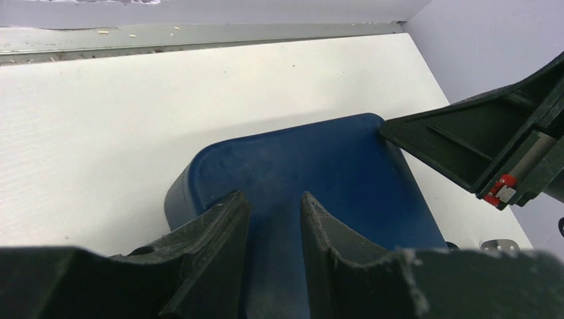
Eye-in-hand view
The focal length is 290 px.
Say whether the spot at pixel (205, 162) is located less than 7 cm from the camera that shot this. No.
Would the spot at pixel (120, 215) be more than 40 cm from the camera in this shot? No.
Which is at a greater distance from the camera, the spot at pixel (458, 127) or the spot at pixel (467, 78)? spot at pixel (467, 78)
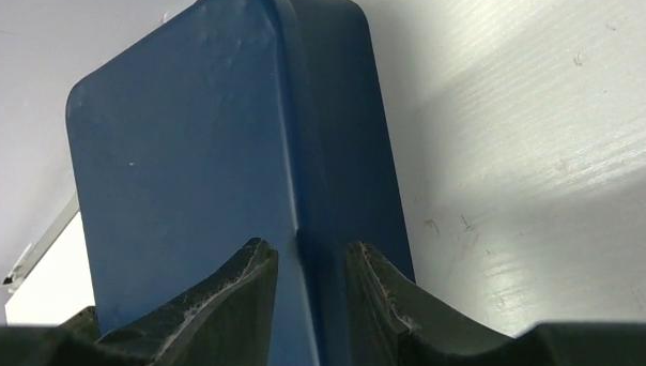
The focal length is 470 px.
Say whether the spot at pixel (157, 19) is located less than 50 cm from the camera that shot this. Yes.
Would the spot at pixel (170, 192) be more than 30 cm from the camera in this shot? No.
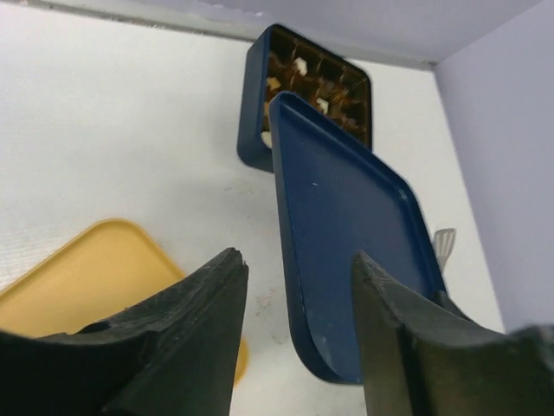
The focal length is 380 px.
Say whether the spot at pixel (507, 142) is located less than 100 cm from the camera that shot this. Yes.
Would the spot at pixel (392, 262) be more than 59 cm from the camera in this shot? No.
